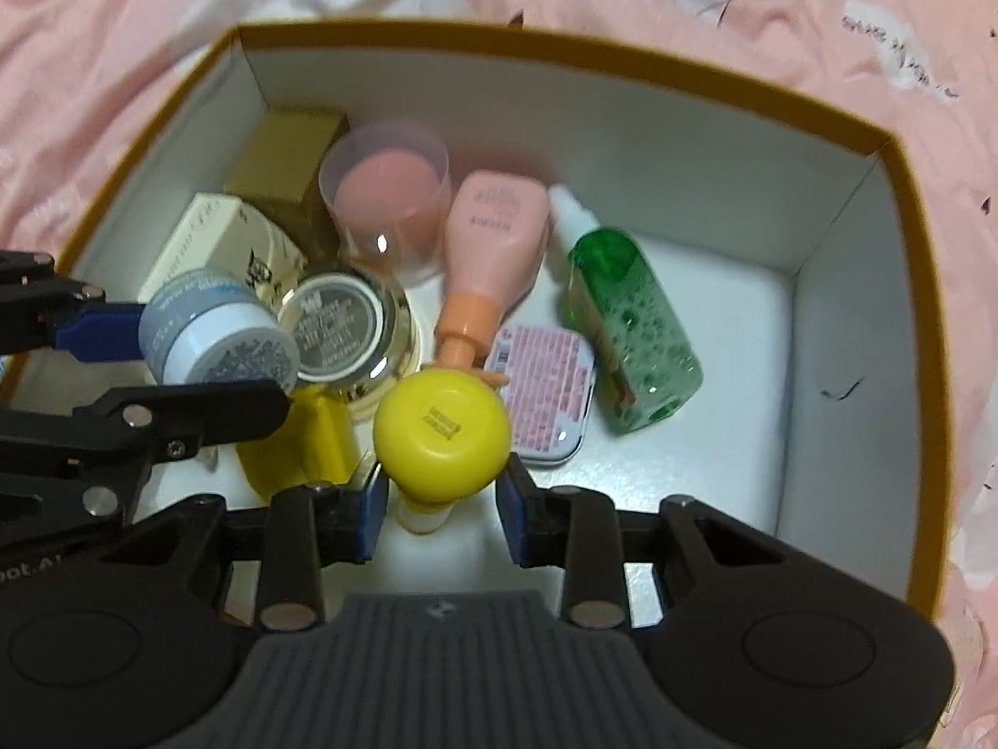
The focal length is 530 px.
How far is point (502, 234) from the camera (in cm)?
22.6
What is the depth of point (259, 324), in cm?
13.4
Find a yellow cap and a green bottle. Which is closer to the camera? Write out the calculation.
Yellow cap: pixel (443, 432), depth: about 13.1 cm
Green bottle: pixel (618, 305), depth: about 20.3 cm
Compare the depths: 13.1 < 20.3
Answer: yellow cap
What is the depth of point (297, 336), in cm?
23.0
